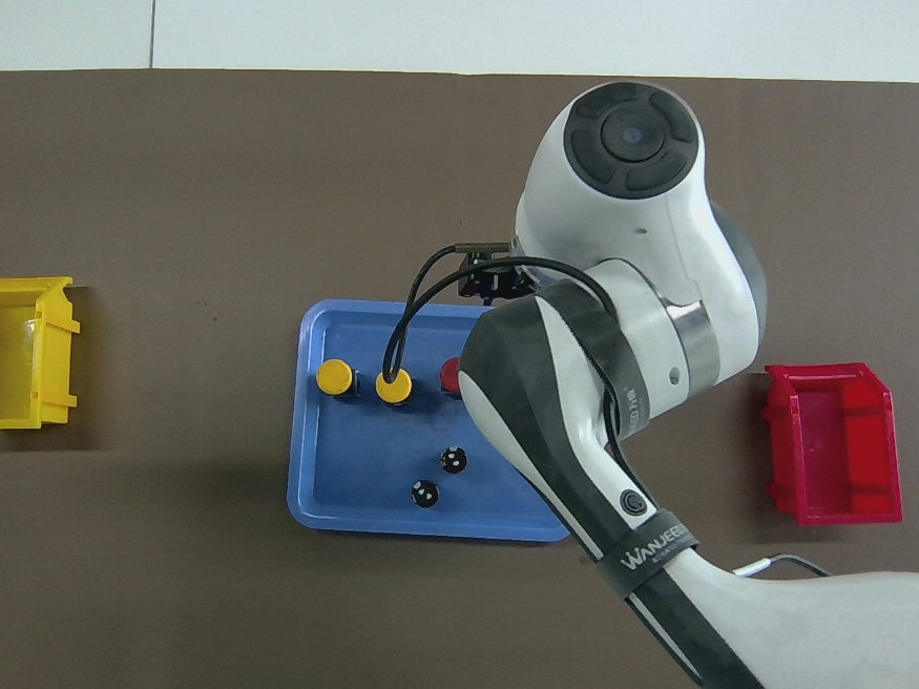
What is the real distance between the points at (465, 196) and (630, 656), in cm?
57.3
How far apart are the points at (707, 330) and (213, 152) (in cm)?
70.9
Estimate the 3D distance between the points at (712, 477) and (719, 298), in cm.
51.4
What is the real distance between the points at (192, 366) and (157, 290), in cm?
10.6
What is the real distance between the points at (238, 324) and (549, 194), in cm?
57.0
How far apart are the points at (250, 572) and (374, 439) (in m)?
0.211
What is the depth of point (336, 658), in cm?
82.0
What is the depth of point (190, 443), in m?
0.849
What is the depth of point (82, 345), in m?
0.853
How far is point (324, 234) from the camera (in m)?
0.879
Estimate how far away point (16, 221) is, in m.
0.881
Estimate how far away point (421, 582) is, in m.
0.834
